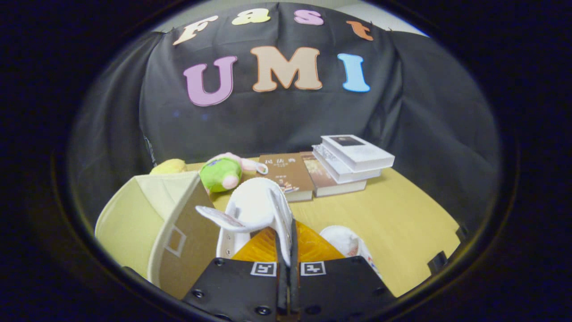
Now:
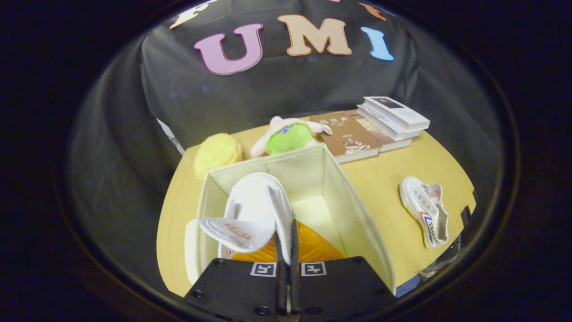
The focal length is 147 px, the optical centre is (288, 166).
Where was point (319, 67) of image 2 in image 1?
[284, 103]
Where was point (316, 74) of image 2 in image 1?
[280, 113]
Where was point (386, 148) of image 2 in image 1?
[327, 192]
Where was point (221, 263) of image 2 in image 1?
on the gripper
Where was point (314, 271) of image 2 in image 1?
on the gripper
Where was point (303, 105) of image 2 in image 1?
[265, 144]
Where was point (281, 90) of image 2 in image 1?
[245, 127]
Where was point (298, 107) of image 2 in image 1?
[259, 145]
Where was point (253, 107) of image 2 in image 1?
[218, 140]
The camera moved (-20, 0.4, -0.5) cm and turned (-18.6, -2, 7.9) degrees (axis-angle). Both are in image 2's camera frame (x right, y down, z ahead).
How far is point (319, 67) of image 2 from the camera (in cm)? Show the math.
In image 1: (284, 103)
Lens distortion: too large to triangulate
Depth ≈ 50.6 cm
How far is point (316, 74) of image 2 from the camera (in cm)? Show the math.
In image 1: (280, 113)
Lens distortion: too large to triangulate
Depth ≈ 53.7 cm
